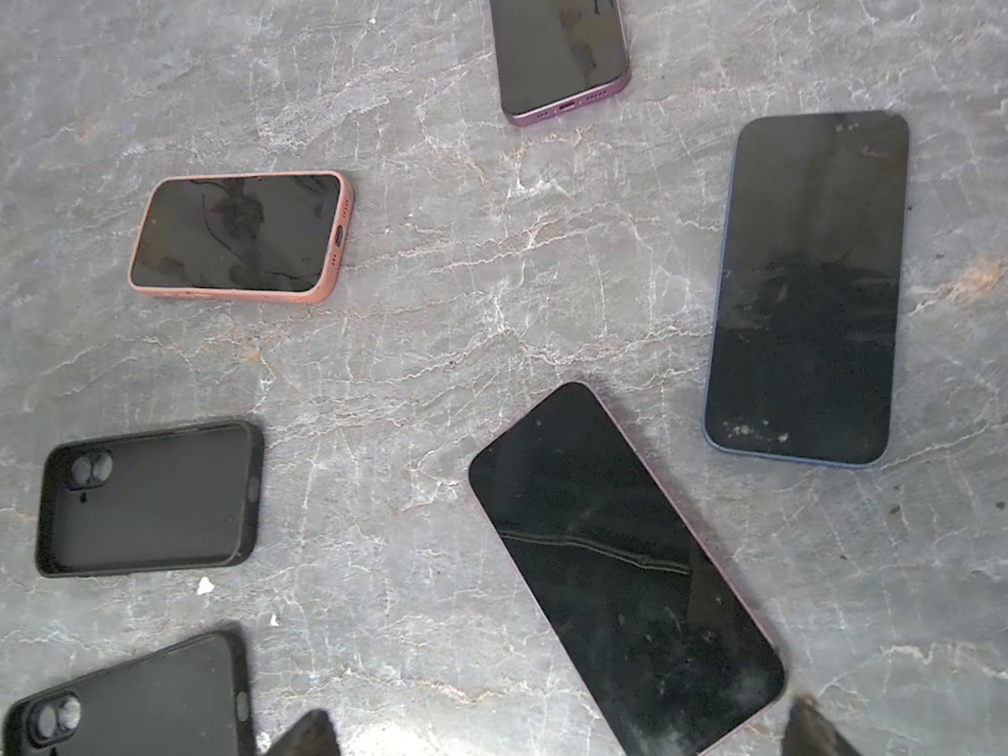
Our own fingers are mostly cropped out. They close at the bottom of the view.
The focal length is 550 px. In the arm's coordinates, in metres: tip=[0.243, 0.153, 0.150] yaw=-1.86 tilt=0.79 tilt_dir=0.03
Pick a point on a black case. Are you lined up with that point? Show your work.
Black case: pixel (159, 747)
Where the gripper would land if lowered vertically: (651, 659)
Offset right in the image ≈ -0.252 m
Offset up in the image ≈ -0.045 m
Image right, in the arm's axes = (cos(yaw), sin(yaw)) = (cos(-1.86), sin(-1.86)) = (-0.285, -0.958)
Image up, in the arm's axes = (-sin(yaw), cos(yaw)) = (0.958, -0.285)
Move = offset right * image right + offset up * image up = -0.252 * (-0.285, -0.958) + (-0.045) * (0.958, -0.285) = (0.029, 0.254) m
Target = tip + move = (0.243, 0.153) + (0.029, 0.254) = (0.272, 0.407) m
Distance to move = sqrt(0.029^2 + 0.254^2) = 0.256 m
Lined up (within 0.02 m)? 0.256 >= 0.02, so no
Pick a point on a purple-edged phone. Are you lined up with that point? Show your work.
Purple-edged phone: pixel (672, 653)
Where the gripper would land if lowered vertically: (651, 659)
Offset right in the image ≈ 0.009 m
Offset up in the image ≈ 0.002 m
Image right, in the arm's axes = (cos(yaw), sin(yaw)) = (cos(-1.86), sin(-1.86)) = (-0.285, -0.958)
Image up, in the arm's axes = (-sin(yaw), cos(yaw)) = (0.958, -0.285)
Move = offset right * image right + offset up * image up = 0.009 * (-0.285, -0.958) + 0.002 * (0.958, -0.285) = (-0.001, -0.009) m
Target = tip + move = (0.243, 0.153) + (-0.001, -0.009) = (0.242, 0.144) m
Distance to move = sqrt((-0.001)^2 + (-0.009)^2) = 0.009 m
Lined up (within 0.02 m)? 0.009 < 0.02, so yes
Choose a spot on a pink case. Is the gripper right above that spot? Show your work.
Pink case: pixel (316, 295)
Where the gripper would land if lowered vertically: (651, 659)
Offset right in the image ≈ -0.175 m
Offset up in the image ≈ 0.175 m
Image right, in the arm's axes = (cos(yaw), sin(yaw)) = (cos(-1.86), sin(-1.86)) = (-0.285, -0.958)
Image up, in the arm's axes = (-sin(yaw), cos(yaw)) = (0.958, -0.285)
Move = offset right * image right + offset up * image up = -0.175 * (-0.285, -0.958) + 0.175 * (0.958, -0.285) = (0.218, 0.118) m
Target = tip + move = (0.243, 0.153) + (0.218, 0.118) = (0.461, 0.271) m
Distance to move = sqrt(0.218^2 + 0.118^2) = 0.248 m
Lined up (within 0.02 m)? 0.248 >= 0.02, so no
